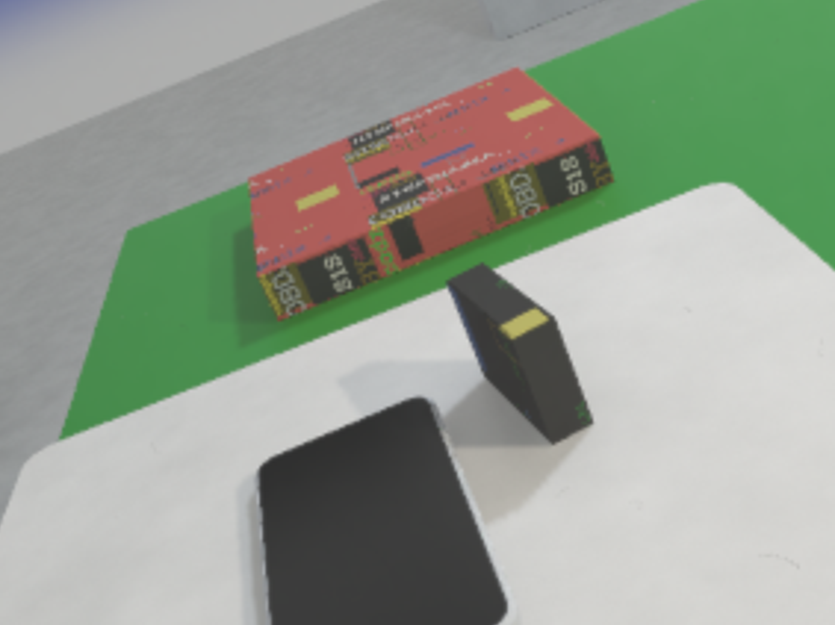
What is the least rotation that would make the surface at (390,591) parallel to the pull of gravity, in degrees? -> 90°
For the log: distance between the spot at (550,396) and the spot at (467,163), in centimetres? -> 23.7 cm
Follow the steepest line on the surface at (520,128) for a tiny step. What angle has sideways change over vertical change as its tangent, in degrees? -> 90°
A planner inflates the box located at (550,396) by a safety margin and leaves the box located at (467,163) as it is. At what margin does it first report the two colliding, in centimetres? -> 13.6 cm
